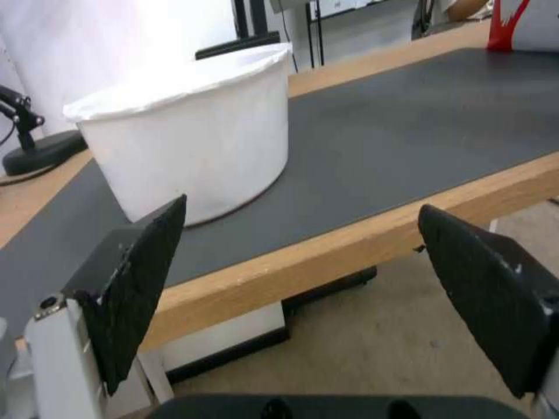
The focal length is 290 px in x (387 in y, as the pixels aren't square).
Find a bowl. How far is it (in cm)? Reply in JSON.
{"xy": [192, 139], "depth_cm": 23.1}
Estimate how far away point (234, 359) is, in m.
1.13
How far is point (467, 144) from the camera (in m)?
0.29
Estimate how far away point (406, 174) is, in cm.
27.5
